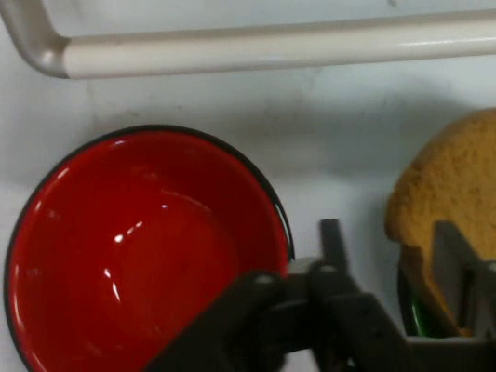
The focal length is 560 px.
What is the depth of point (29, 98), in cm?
39.2
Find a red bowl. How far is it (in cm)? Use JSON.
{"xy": [140, 227], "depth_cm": 36.1}
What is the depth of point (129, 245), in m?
0.36
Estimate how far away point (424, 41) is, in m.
0.25
